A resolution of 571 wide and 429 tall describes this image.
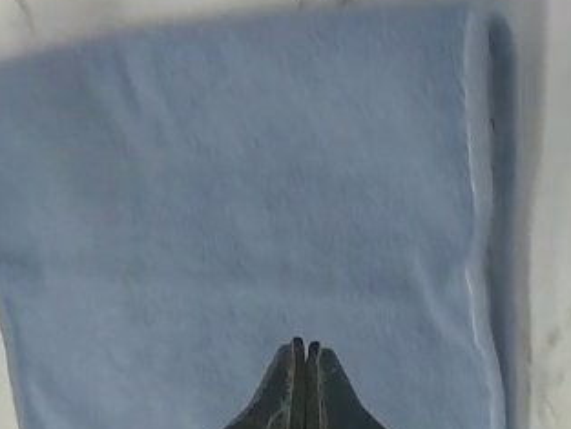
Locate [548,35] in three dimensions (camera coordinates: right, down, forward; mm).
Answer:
(76, -51, 205)

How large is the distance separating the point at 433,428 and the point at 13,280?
22.3cm

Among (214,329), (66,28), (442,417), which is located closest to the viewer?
(442,417)

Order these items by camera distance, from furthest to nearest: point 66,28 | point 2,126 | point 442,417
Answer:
point 2,126 > point 66,28 > point 442,417

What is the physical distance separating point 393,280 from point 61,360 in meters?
0.186

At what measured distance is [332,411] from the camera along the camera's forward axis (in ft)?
0.343

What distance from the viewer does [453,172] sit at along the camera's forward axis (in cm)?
22.6

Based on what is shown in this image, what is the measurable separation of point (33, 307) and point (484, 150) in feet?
0.778

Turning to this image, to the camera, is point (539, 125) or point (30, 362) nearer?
point (539, 125)

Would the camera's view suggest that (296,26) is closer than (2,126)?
Yes

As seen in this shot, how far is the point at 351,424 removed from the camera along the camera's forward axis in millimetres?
99

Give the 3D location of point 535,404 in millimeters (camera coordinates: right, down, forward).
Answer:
(80, 61, 222)

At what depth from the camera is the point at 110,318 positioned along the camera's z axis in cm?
32.4

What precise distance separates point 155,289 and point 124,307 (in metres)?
0.022

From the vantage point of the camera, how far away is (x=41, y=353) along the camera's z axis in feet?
1.168

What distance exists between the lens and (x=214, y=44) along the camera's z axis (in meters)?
0.265

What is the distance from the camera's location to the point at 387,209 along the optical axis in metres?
0.241

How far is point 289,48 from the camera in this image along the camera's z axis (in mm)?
251

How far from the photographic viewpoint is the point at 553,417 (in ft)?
0.719

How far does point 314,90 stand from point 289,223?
1.94 inches

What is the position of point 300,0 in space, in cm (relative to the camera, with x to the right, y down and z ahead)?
(0.5, -7.2, 24.9)

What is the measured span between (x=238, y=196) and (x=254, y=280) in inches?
1.29

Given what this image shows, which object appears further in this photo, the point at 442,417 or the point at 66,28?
the point at 66,28
